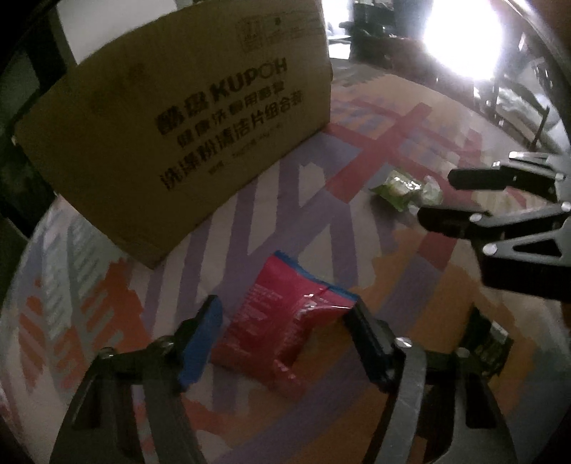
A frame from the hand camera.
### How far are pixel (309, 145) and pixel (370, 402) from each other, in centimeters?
~21.8 centimeters

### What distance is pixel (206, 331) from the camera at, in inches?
~3.6 inches

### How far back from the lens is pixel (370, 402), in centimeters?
~9.2 centimeters

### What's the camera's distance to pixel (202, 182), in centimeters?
~14.6 centimeters

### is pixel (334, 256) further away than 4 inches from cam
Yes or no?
yes

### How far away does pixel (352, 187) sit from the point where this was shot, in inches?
~6.6 inches

